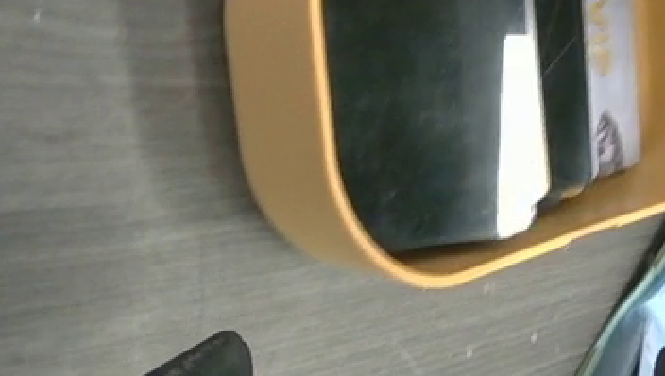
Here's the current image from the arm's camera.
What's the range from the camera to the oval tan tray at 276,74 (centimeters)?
18.5 centimeters.
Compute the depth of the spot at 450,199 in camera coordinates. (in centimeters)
20.6 centimeters.
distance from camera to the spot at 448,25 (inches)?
8.0 inches.
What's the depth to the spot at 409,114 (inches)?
8.0 inches.
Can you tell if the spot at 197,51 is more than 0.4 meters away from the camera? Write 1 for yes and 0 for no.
0
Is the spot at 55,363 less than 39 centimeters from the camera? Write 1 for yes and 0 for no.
1
